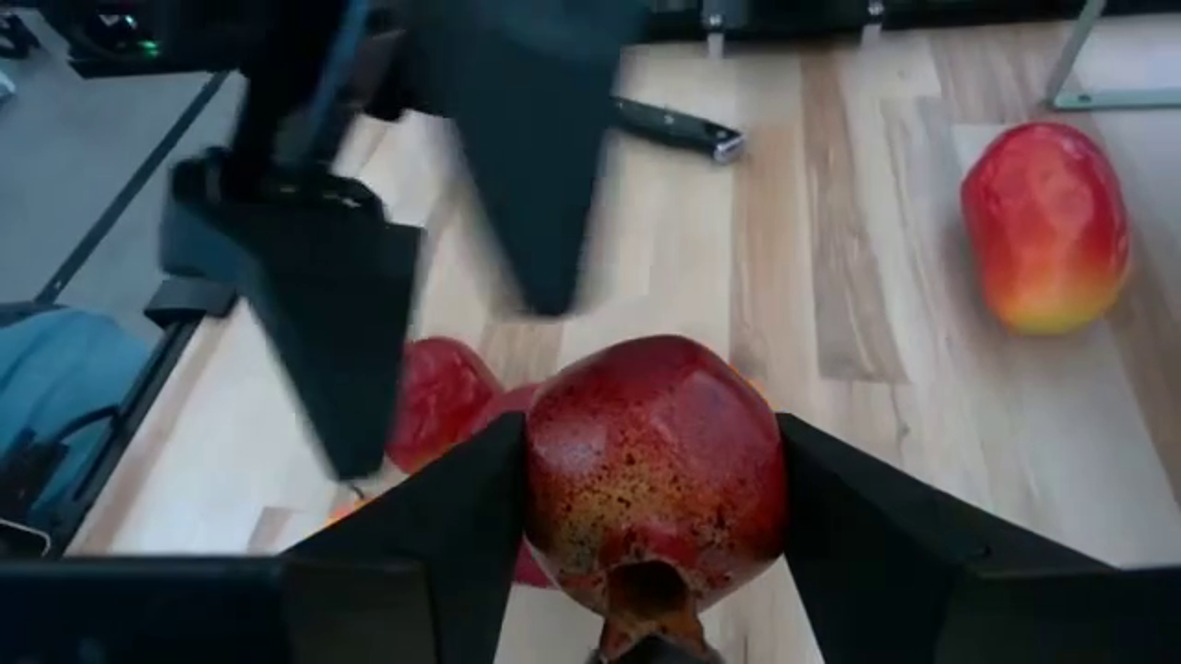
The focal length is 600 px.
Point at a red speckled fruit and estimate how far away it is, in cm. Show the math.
Location: (657, 460)
Opposite edges: (526, 499), (785, 499)
Apparent size = 785 - 526 = 259 px
Actual size ~ 3.9 cm
Depth = focal length * actual size / apparent size = 600 * 3.9 / 259 = 9.0 cm
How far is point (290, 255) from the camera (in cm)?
14.2
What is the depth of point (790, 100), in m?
0.40
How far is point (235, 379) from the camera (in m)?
0.34
